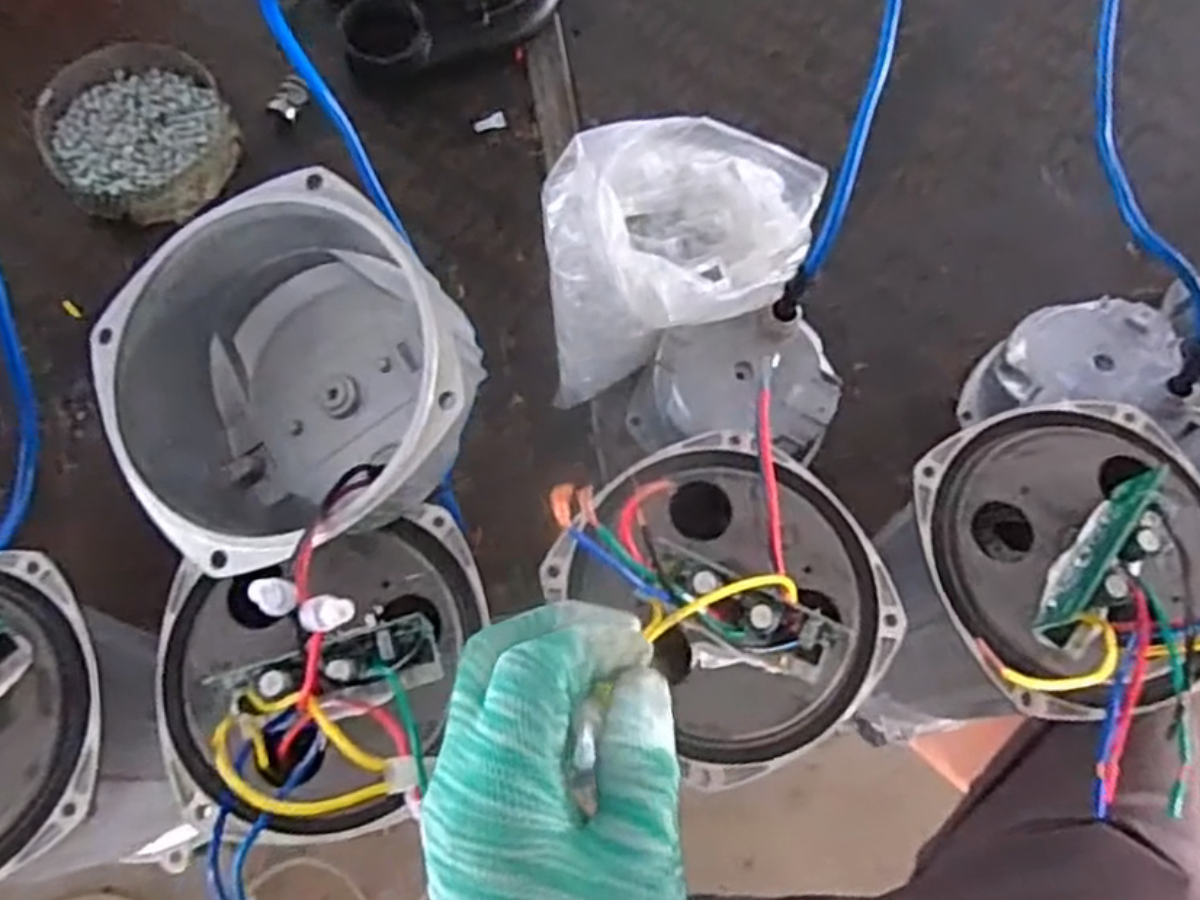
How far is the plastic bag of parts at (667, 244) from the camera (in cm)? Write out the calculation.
Edge pixels: (589, 127), (589, 401)
Physical size: about 18.2 cm
Size in pixels = 401 - 127 = 274 px
Focal length: about 910 px
Depth = focal length * physical size / size in pixels = 910 * 18.2 / 274 = 60.4 cm
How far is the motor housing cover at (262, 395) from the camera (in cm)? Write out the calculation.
Edge pixels: (117, 467), (454, 300)
Physical size: about 15.3 cm
Size in pixels = sqrt((454 - 117)^2 + (467 - 300)^2) = 376 px
Depth = focal length * physical size / size in pixels = 910 * 15.3 / 376 = 37.0 cm
